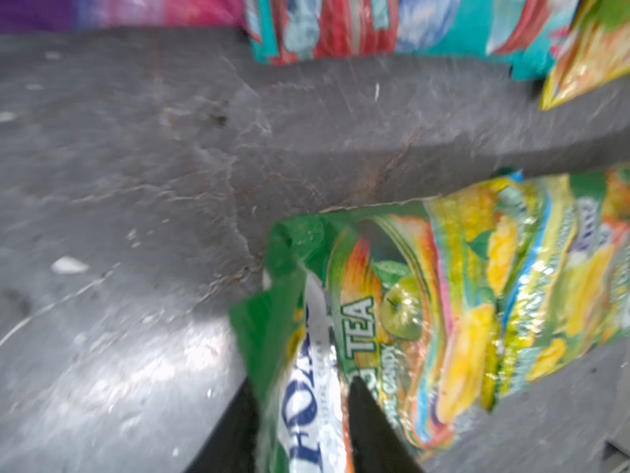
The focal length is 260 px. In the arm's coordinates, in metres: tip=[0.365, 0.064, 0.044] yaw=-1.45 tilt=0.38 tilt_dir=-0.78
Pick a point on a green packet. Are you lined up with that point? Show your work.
Green packet: at (438, 298)
Going straight down, the gripper lands at: (281, 332)
Offset right in the image ≈ 0.048 m
Offset up in the image ≈ 0.029 m
Image right, in the arm's axes = (cos(yaw), sin(yaw)) = (cos(-1.45), sin(-1.45)) = (0.121, -0.993)
Image up, in the arm's axes = (-sin(yaw), cos(yaw)) = (0.993, 0.121)
Move = offset right × image right + offset up × image up = 0.048 × (0.121, -0.993) + 0.029 × (0.993, 0.121) = (0.035, -0.044) m
New position = tip + move = (0.365, 0.064) + (0.035, -0.044) = (0.400, 0.020) m
Length of the move = √(0.035² + (-0.044)²) = 0.056 m
Lined up (within 0.02 m)? 0.056 ≥ 0.02, so no
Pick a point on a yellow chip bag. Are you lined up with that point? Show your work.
Yellow chip bag: at (611, 50)
Going straight down, the gripper lands at: (281, 332)
Offset right in the image ≈ 0.152 m
Offset up in the image ≈ 0.121 m
Image right, in the arm's axes = (cos(yaw), sin(yaw)) = (cos(-1.45), sin(-1.45)) = (0.121, -0.993)
Image up, in the arm's axes = (-sin(yaw), cos(yaw)) = (0.993, 0.121)
Move = offset right × image right + offset up × image up = 0.152 × (0.121, -0.993) + 0.121 × (0.993, 0.121) = (0.139, -0.136) m
New position = tip + move = (0.365, 0.064) + (0.139, -0.136) = (0.504, -0.072) m
Length of the move = √(0.139² + (-0.136)²) = 0.194 m
Lined up (within 0.02 m)? 0.194 ≥ 0.02, so no
